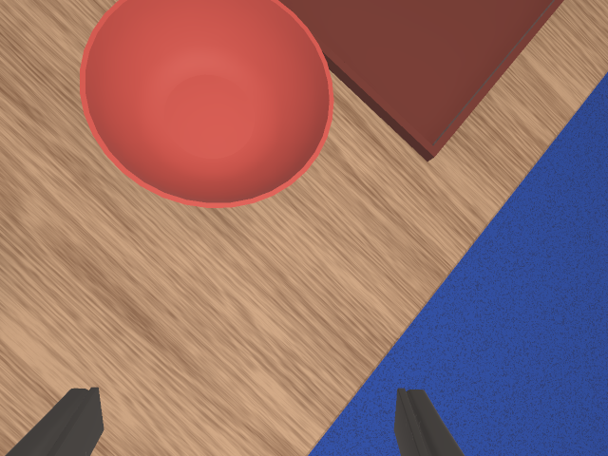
Pick the farther one: the spot at pixel (x=64, y=220) or the spot at pixel (x=448, y=351). Reply in plain English.
The spot at pixel (x=448, y=351) is farther.
I want to know how far the bowl located at (x=207, y=97) is from the camera. Reply in plain English.
The bowl located at (x=207, y=97) sits about 338 millimetres away.
The spot at pixel (x=326, y=452) or the spot at pixel (x=594, y=172), which one's closer? Reply in plain English.
Closer: the spot at pixel (x=326, y=452)
What distance separates the spot at pixel (x=344, y=331) from the camera? Reply in plain English.
Looks like 334 millimetres.
Please verify whether the lens is less than 600 millimetres from the spot at pixel (x=238, y=1).
Yes.
Judge whether the spot at pixel (x=343, y=176) lies more than 550 millimetres away from the camera.
No.
